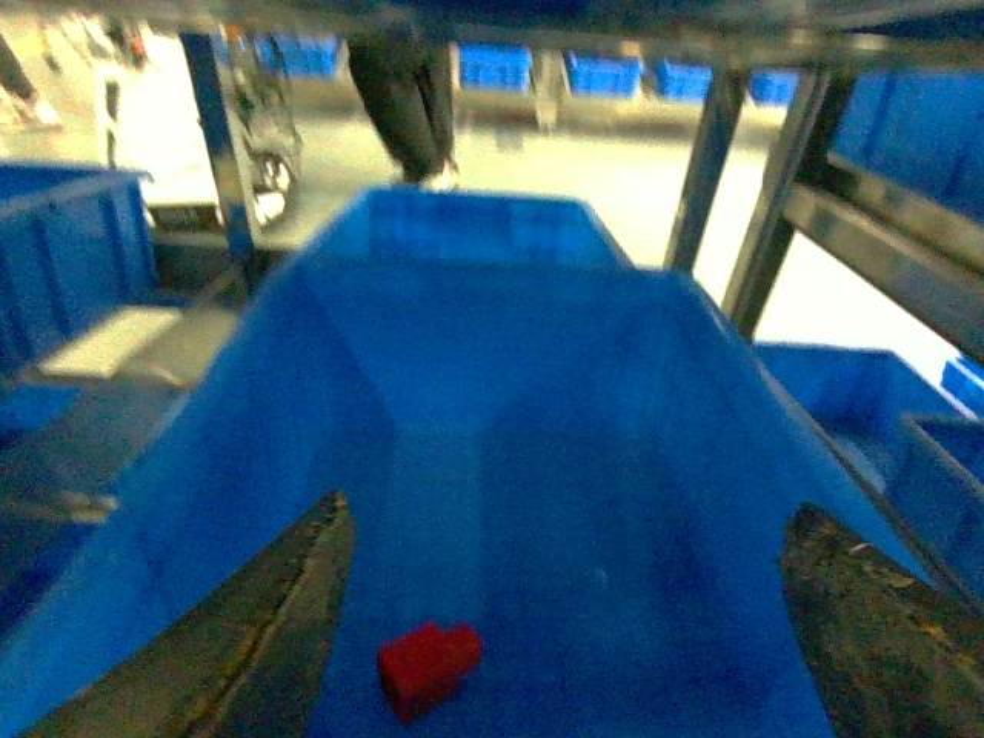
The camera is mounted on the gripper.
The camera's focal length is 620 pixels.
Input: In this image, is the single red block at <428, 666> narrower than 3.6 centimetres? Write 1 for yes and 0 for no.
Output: 0
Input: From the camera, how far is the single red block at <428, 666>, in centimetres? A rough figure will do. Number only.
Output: 33
